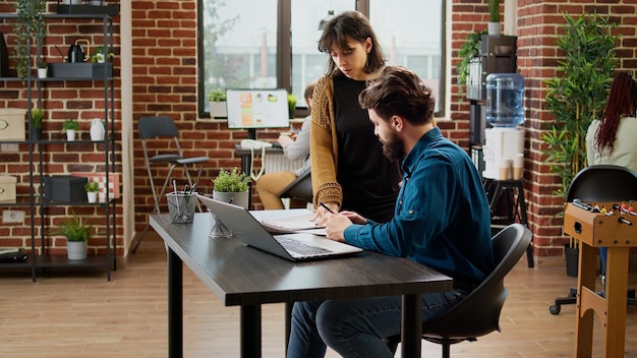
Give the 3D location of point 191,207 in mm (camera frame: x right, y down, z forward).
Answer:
(-453, 104, 3389)

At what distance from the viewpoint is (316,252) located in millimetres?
2801

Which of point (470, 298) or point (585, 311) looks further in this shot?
point (585, 311)

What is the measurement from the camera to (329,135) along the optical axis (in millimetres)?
3760

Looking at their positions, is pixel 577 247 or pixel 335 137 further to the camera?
pixel 577 247

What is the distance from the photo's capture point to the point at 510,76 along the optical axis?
279 inches

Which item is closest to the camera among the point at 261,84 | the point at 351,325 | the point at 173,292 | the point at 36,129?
the point at 351,325

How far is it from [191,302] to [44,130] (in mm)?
1723

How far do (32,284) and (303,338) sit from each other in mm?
3523

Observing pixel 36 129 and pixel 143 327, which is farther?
pixel 36 129

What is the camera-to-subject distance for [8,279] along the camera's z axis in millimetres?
6352

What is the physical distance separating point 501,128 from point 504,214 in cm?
97

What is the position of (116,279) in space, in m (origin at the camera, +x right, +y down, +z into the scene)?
(-1.35, 0.67, 6.34)

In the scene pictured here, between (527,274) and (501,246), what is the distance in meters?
3.47

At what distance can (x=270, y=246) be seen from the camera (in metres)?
2.81

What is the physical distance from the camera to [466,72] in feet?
26.3

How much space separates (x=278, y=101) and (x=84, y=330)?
3.03 metres

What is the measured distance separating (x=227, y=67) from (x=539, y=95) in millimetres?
3036

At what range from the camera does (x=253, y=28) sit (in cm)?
855

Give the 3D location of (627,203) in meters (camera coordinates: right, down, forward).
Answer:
(1.41, 0.11, 4.32)

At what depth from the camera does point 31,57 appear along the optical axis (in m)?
6.41

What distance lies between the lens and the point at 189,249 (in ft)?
9.51

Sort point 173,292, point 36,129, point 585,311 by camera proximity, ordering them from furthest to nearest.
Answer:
1. point 36,129
2. point 585,311
3. point 173,292
